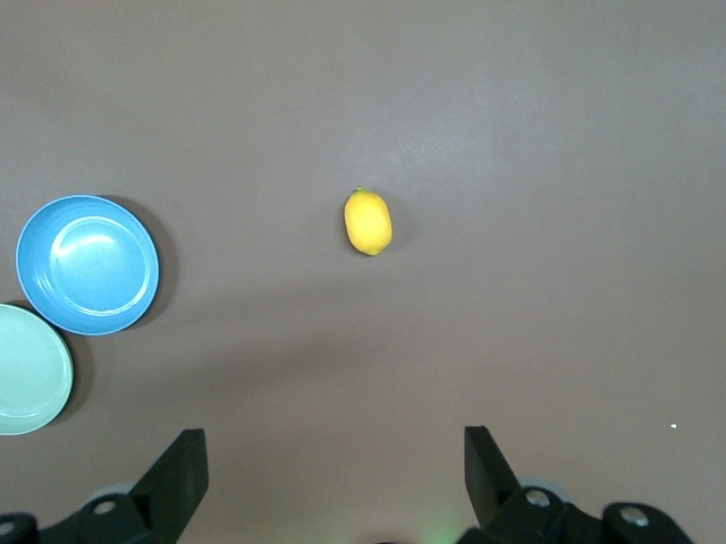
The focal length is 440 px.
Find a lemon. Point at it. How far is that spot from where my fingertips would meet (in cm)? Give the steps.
Where the fingertips would meet: at (336, 433), depth ≈ 16.4 cm
Lemon: at (369, 227), depth ≈ 57.2 cm
Ahead = object depth − fingertip depth = 57.2 − 16.4 = 40.8 cm
Right of the fingertips ≈ 1.5 cm
Down from the fingertips ≈ -12.0 cm
Straight-line distance = √(ahead² + right² + down²) = √(40.8² + 1.5² + (-12.0)²) = 42.6 cm
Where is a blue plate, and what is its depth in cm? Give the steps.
Pixel: (86, 260)
Edges: (35, 213), (139, 317)
Apparent size = √((139 − 35)² + (317 − 213)²) = 147 px
Physical size ≈ 19.8 cm
Depth = focal length × physical size ÷ apparent size = 440 × 19.8 ÷ 147 = 59.3 cm
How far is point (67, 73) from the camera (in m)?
0.595
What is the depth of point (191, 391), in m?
0.664
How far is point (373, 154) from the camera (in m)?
0.607
